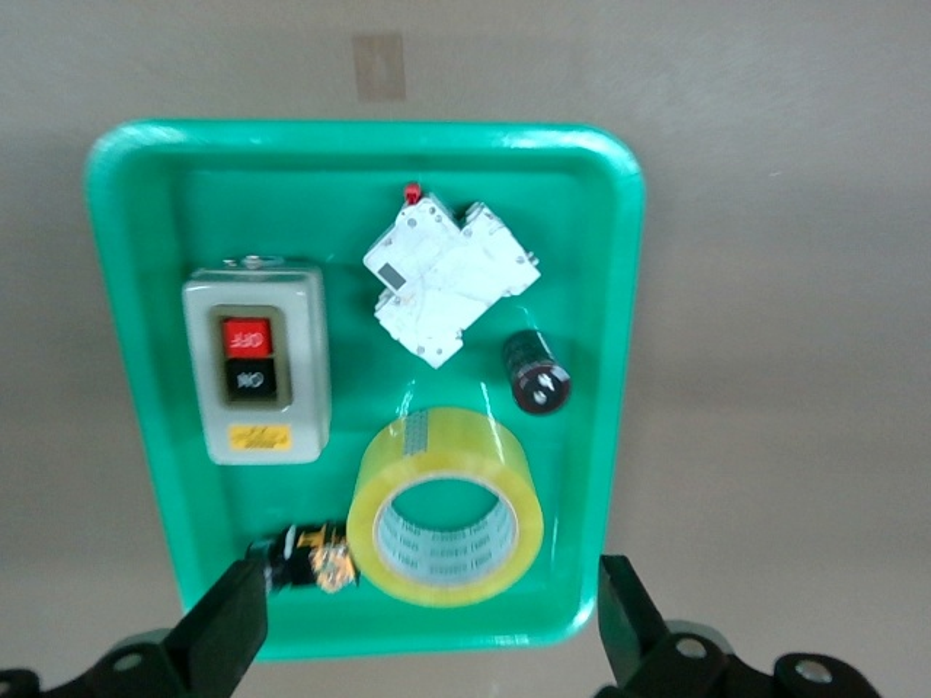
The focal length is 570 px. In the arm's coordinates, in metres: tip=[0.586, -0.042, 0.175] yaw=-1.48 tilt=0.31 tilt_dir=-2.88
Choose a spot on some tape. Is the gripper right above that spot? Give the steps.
Tape: at (447, 506)
Going straight down, the gripper lands at: (434, 371)
Error right in the image ≈ 0.003 m
Error up in the image ≈ -0.115 m
Image right, in the arm's axes = (cos(yaw), sin(yaw)) = (cos(-1.48), sin(-1.48)) = (0.091, -0.996)
Image up, in the arm's axes = (-sin(yaw), cos(yaw)) = (0.996, 0.091)
Move = error right × image right + error up × image up = 0.003 × (0.091, -0.996) + (-0.115) × (0.996, 0.091) = (-0.114, -0.013) m
Target = tip + move = (0.586, -0.042) + (-0.114, -0.013) = (0.472, -0.055) m
Length of the move = √((-0.114)² + (-0.013)²) = 0.115 m
Lined up (within 0.02 m)? 0.115 ≥ 0.02, so no
